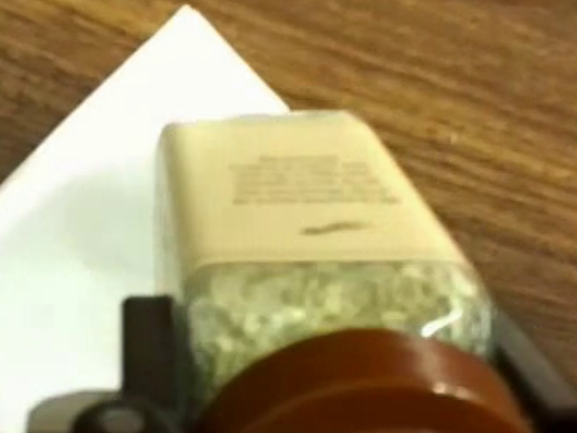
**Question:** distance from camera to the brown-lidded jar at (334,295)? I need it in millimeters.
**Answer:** I'd estimate 145 mm.

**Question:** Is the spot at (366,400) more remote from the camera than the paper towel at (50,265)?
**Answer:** no

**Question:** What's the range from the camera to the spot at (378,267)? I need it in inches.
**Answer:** The spot at (378,267) sits about 6 in away.

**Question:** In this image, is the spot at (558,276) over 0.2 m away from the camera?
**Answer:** yes

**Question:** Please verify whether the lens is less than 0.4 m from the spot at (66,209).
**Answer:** yes

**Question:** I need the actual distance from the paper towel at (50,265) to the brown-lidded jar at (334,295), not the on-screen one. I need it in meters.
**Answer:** Around 0.11 m.

